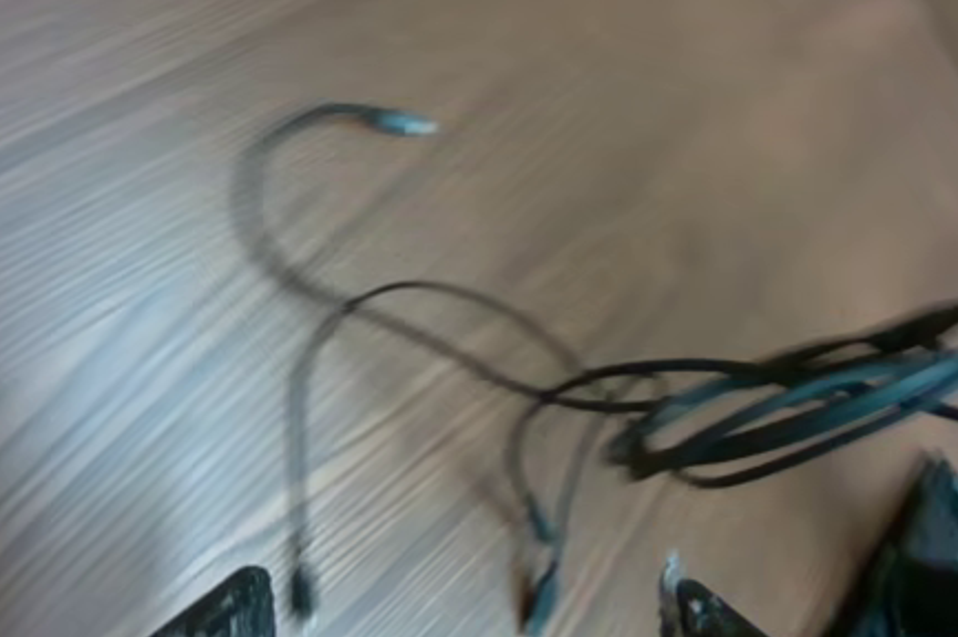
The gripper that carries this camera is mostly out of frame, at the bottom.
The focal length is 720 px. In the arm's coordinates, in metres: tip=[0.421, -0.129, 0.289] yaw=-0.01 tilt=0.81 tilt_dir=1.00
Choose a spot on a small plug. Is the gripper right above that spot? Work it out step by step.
Small plug: pixel (543, 596)
Spot straight below the gripper: (180, 527)
Error right in the picture ≈ 0.214 m
Error up in the picture ≈ -0.043 m
Picture right, in the arm's axes = (cos(yaw), sin(yaw)) = (cos(-0.01), sin(-0.01)) = (1.000, -0.010)
Picture up, in the arm's axes = (-sin(yaw), cos(yaw)) = (0.010, 1.000)
Move = error right * picture right + error up * picture up = 0.214 * (1.000, -0.010) + (-0.043) * (0.010, 1.000) = (0.214, -0.045) m
Goal = tip + move = (0.421, -0.129) + (0.214, -0.045) = (0.635, -0.174) m
Distance to move = sqrt(0.214^2 + (-0.045)^2) = 0.219 m
Lined up (within 0.02 m)? 0.219 >= 0.02, so no
